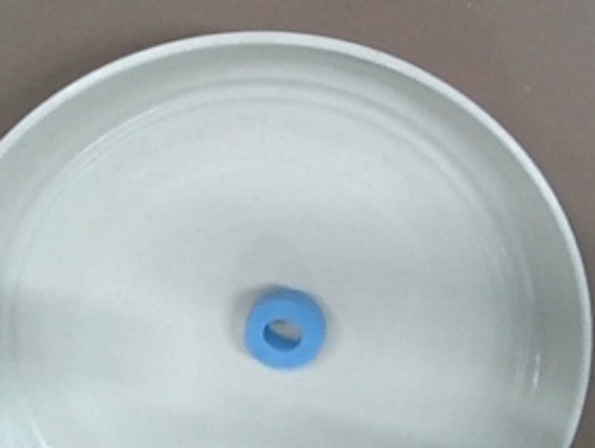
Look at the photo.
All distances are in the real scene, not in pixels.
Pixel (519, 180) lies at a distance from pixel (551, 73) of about 1.5 inches.
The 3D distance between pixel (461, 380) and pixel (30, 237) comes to 5.6 inches.
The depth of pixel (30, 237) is 9.7 inches.
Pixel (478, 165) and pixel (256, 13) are 3.1 inches apart.
